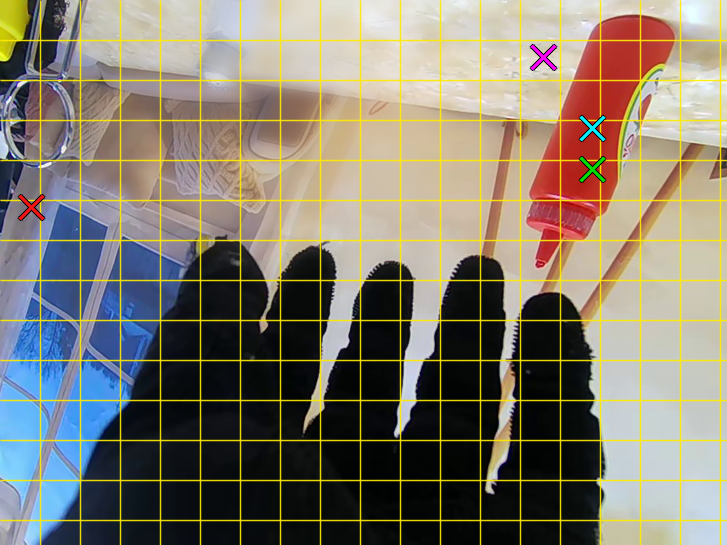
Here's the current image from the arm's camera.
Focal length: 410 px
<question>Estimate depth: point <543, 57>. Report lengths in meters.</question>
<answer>Around 0.334m.</answer>
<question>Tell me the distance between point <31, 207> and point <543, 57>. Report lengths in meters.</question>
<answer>Around 0.949m.</answer>
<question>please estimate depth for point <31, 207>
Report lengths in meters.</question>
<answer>Around 0.790m.</answer>
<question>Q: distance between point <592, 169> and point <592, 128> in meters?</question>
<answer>Around 0.026m.</answer>
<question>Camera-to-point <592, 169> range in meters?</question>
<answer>Around 0.273m.</answer>
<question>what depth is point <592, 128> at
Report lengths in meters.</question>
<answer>Around 0.275m.</answer>
